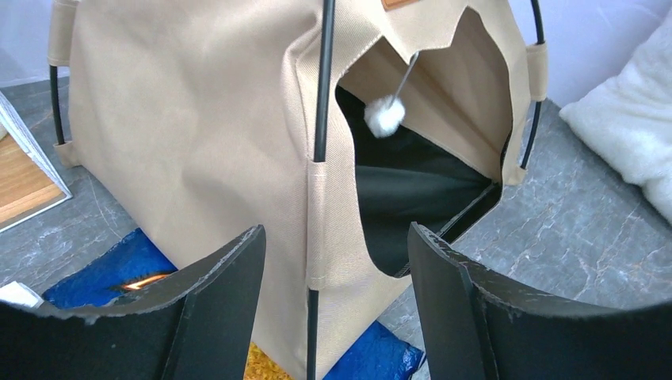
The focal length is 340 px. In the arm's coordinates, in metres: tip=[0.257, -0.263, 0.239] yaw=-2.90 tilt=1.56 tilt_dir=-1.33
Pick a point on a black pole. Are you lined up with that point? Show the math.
Black pole: pixel (318, 127)
Going straight down, the gripper lands at: (324, 291)
Error right in the image ~ -0.011 m
Error up in the image ~ 0.054 m
Image right, in the arm's axes = (cos(yaw), sin(yaw)) = (cos(-2.90), sin(-2.90)) = (-0.971, -0.239)
Image up, in the arm's axes = (-sin(yaw), cos(yaw)) = (0.239, -0.971)
Move = error right * image right + error up * image up = -0.011 * (-0.971, -0.239) + 0.054 * (0.239, -0.971) = (0.024, -0.050) m
New position = tip + move = (0.257, -0.263) + (0.024, -0.050) = (0.281, -0.313) m
Length of the move = sqrt(0.024**2 + (-0.050)**2) = 0.055 m
Lined up (within 0.02 m)? 0.055 >= 0.02, so no
